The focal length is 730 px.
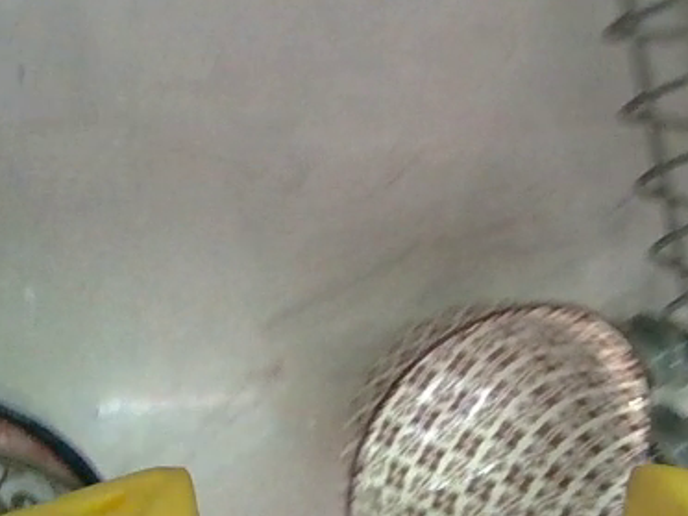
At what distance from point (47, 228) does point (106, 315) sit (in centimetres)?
3.3

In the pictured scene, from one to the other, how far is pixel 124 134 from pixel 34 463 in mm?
97

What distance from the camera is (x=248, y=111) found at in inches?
9.19

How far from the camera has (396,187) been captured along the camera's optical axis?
25.9cm

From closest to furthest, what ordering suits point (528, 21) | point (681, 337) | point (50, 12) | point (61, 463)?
1. point (61, 463)
2. point (50, 12)
3. point (528, 21)
4. point (681, 337)

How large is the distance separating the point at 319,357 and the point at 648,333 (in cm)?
15.0

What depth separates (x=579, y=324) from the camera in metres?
0.234

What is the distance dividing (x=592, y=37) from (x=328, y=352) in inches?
6.15

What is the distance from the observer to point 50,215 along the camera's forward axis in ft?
0.729

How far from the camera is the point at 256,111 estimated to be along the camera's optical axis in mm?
234

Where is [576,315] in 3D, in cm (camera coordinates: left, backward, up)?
(-7.6, -23.3, -1.9)

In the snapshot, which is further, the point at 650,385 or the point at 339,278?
the point at 650,385

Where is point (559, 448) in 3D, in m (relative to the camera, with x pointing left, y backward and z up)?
(-0.078, -0.258, -0.069)

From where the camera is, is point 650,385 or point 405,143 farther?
point 650,385

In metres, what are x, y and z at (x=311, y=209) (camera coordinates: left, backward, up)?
(0.011, -0.250, 0.017)

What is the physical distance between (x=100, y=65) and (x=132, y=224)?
4.9cm

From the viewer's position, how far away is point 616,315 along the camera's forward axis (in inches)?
12.29

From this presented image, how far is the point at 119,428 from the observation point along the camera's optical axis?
247 mm

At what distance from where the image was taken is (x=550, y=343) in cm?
25.3

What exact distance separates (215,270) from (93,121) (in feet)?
0.198

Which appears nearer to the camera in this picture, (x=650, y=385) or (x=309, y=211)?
(x=309, y=211)

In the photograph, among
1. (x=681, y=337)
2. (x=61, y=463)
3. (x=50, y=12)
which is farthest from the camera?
(x=681, y=337)

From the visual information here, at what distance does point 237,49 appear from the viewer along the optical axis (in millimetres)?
227
